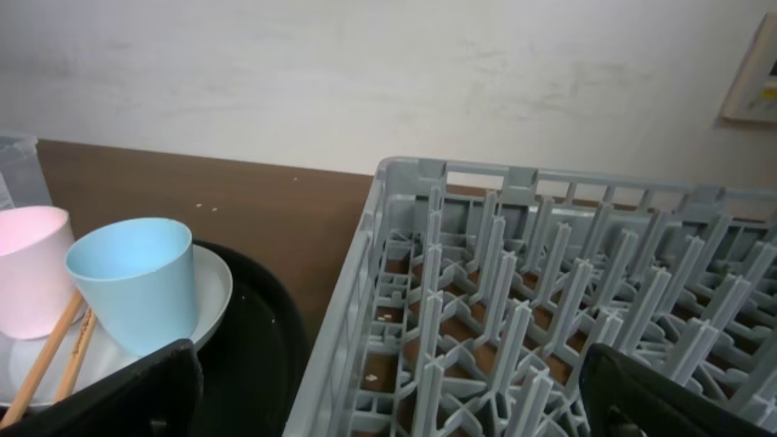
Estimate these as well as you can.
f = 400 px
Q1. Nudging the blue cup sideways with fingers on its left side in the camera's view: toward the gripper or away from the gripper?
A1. Toward the gripper

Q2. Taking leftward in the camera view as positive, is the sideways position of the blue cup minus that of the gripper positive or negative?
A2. Positive

